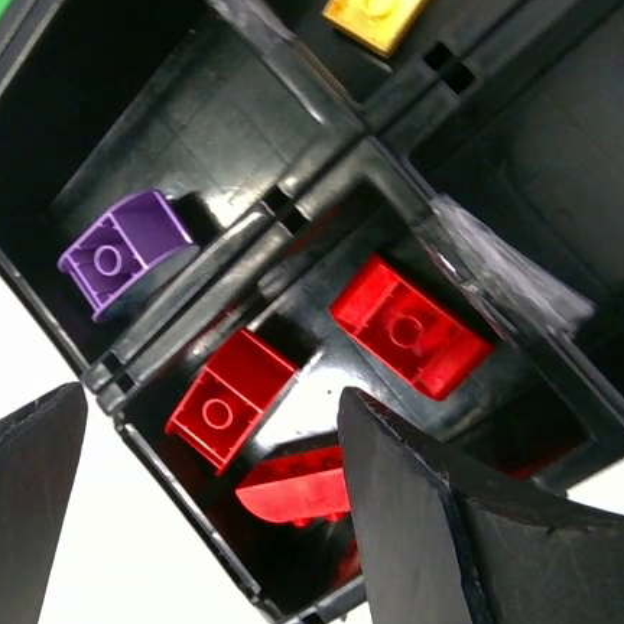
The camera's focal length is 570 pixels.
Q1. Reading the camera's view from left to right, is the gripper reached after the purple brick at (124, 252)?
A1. yes

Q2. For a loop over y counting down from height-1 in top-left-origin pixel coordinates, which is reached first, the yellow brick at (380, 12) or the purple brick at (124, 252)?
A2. the purple brick

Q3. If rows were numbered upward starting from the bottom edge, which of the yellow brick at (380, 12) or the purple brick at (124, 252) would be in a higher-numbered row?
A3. the yellow brick

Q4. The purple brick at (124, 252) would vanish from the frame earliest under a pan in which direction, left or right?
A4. right

